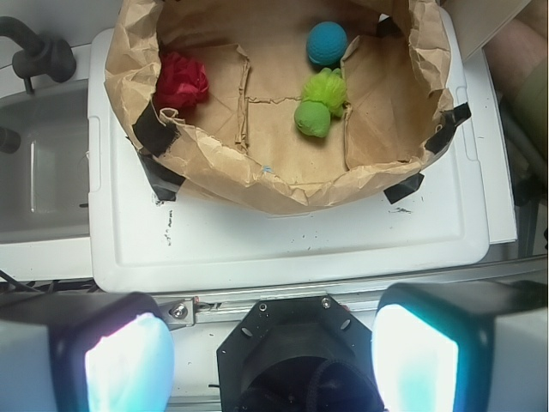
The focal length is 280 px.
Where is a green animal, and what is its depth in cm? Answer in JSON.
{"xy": [320, 103], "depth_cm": 26.8}
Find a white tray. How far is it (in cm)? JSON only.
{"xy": [283, 241], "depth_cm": 28.7}
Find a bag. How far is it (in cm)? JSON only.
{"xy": [257, 175], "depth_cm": 16.3}
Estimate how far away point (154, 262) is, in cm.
29.0
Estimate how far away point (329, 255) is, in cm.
28.4
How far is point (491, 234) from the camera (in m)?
0.283
